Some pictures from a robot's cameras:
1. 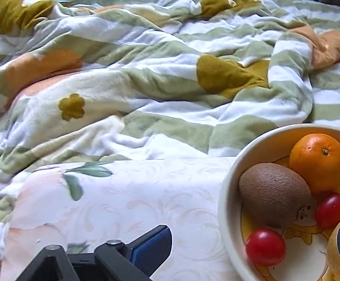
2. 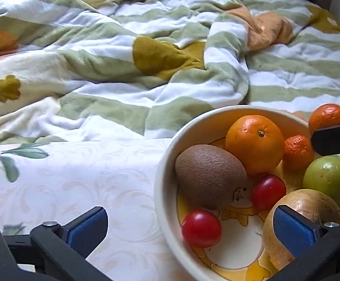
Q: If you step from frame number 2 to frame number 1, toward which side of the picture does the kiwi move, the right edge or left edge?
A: right edge
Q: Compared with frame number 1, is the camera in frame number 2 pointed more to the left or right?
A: right
